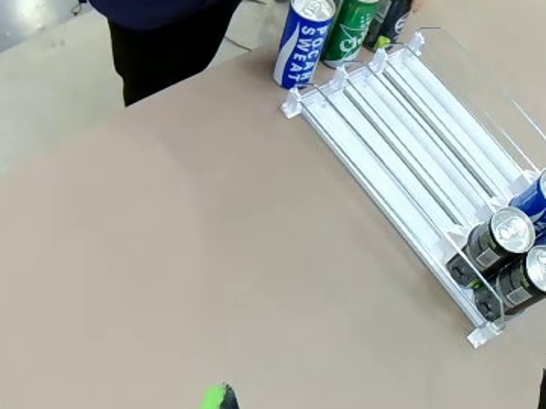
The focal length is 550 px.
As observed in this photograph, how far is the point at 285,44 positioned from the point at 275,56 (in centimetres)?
7.8

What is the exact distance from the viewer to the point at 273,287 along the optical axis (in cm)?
58.5

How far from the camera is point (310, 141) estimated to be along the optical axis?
0.674 metres

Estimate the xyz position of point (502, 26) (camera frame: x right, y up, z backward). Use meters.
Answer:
(0.384, 0.312, -0.850)

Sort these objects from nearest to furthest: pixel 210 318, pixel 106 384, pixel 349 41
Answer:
pixel 106 384 → pixel 210 318 → pixel 349 41

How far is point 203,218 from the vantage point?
1.996 ft

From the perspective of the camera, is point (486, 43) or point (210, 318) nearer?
point (210, 318)

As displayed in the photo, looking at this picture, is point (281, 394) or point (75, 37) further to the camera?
point (75, 37)

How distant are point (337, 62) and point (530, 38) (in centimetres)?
39.6

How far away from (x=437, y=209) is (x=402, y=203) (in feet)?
0.152

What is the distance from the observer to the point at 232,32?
191.5cm

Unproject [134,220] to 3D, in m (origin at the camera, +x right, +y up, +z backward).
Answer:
(-0.154, -0.016, -0.595)

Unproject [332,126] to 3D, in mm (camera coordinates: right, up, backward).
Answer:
(74, 99, -684)

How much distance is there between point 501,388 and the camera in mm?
569

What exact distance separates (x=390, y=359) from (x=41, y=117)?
1453 mm

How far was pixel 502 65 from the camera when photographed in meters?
0.805

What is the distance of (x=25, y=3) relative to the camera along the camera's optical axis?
184.2 centimetres

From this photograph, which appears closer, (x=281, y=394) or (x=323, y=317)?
(x=281, y=394)

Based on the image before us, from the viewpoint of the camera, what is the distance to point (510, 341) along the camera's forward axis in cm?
59.8

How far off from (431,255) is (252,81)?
316 mm

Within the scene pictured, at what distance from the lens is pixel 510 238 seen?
51.4cm

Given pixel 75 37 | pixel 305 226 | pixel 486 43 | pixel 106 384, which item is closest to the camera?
pixel 106 384

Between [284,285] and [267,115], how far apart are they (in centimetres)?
22.0
